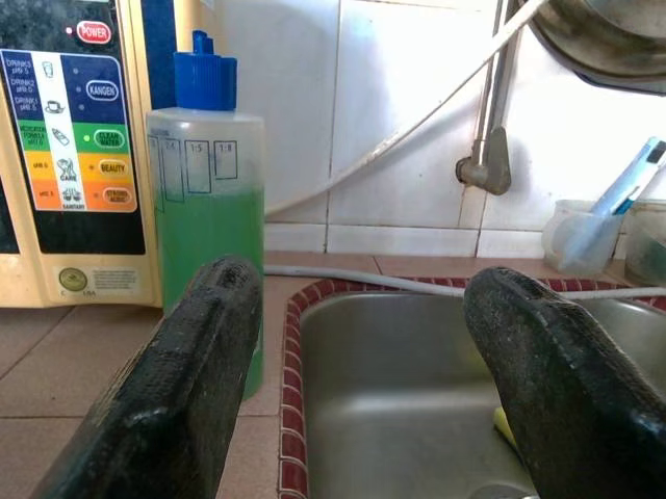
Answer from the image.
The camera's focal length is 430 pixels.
If you measured straight from pixel x=212, y=212 to pixel x=364, y=152 with a ruler, what would you get? -> About 0.290 m.
Compute the norm of the vector from pixel x=27, y=56 to pixel x=602, y=187. -> It comes to 0.582 m.
Pixel x=171, y=142 — depth? -> Looks like 0.202 m.
Compute the depth of pixel x=364, y=152 in camera coordinates. -> Pixel x=364, y=152 sits about 0.472 m away.
Give me the depth of pixel x=602, y=187. -> The depth is 0.518 m.
Between pixel x=519, y=311 and pixel x=212, y=212, which is further from where the shot was taken? -> Looks like pixel x=212, y=212.
